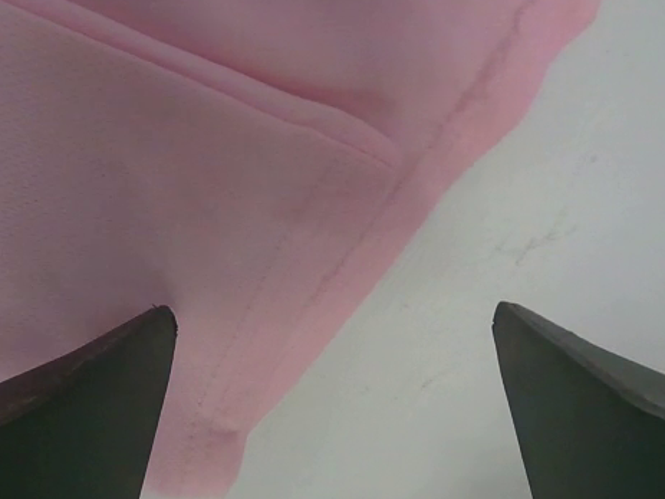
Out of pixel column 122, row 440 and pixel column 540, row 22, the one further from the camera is pixel column 540, row 22.
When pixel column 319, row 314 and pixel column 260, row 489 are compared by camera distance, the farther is pixel column 260, row 489.
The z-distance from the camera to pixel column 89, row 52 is 11.8 cm.
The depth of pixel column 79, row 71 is 11.9 cm.
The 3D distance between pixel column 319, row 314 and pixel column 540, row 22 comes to 11.2 cm.
